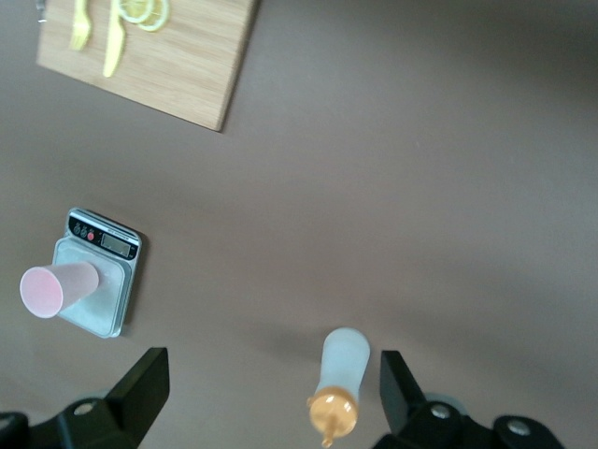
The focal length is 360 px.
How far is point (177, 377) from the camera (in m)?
0.643
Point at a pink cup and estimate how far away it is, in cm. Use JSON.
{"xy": [52, 287], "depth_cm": 52.0}
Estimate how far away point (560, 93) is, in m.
0.431
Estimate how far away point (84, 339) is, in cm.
68.1
